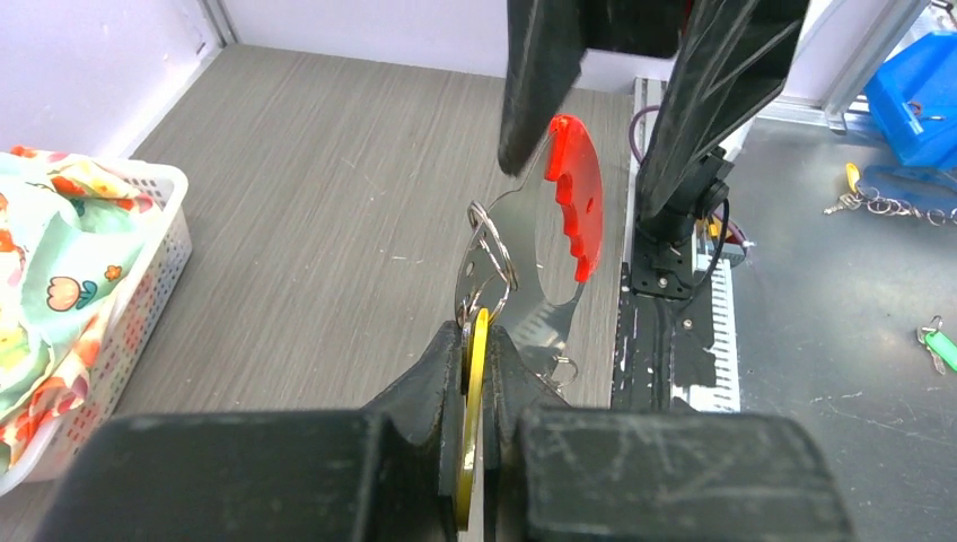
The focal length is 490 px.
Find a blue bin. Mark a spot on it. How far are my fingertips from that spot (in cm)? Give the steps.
Where the fingertips would meet: pixel (470, 332), depth ≈ 14.9 cm
Blue bin: pixel (912, 87), depth ≈ 70.8 cm
Forward = object depth - fingertip depth = 70.8 - 14.9 = 55.9 cm
Right of the fingertips ≈ 63.9 cm
Down from the fingertips ≈ -29.1 cm
Straight-line distance = sqrt(forward^2 + right^2 + down^2) = sqrt(55.9^2 + 63.9^2 + (-29.1)^2) = 89.7 cm
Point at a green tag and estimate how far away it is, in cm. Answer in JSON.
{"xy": [938, 343], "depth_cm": 52.1}
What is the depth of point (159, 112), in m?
0.753
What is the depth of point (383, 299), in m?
0.566
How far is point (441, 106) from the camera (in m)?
0.758
